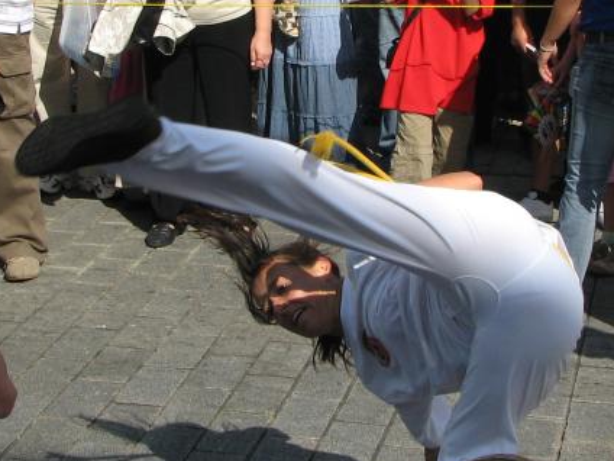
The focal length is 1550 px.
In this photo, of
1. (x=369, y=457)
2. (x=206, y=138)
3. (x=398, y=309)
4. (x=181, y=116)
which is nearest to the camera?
(x=206, y=138)

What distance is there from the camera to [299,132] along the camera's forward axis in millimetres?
7785

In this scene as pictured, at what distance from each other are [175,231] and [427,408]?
137 inches

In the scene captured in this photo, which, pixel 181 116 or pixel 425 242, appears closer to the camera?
pixel 425 242

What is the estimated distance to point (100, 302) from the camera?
642cm

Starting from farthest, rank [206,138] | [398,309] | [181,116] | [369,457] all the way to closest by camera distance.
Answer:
[181,116] → [369,457] → [398,309] → [206,138]

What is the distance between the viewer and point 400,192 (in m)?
2.97

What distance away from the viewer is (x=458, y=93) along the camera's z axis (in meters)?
7.33

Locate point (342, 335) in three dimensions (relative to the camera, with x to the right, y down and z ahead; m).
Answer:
(0.09, 0.25, 3.74)

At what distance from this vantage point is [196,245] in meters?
7.13

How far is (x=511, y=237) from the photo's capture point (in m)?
3.10

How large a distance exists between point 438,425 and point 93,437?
1644mm

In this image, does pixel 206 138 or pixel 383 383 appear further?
pixel 383 383

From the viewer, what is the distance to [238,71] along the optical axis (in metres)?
7.23

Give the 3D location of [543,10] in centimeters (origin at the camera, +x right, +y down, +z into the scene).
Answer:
(113, -105, 735)

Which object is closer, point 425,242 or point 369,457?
point 425,242

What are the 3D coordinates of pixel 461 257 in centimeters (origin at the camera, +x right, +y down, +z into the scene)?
(30, 5, 302)

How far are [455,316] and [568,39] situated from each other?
3.77 metres

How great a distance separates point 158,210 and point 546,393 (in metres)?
4.13

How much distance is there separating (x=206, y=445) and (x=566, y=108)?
252 centimetres

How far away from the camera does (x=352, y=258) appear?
372cm

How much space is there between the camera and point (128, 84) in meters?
7.49

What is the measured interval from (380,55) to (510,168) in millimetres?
1069
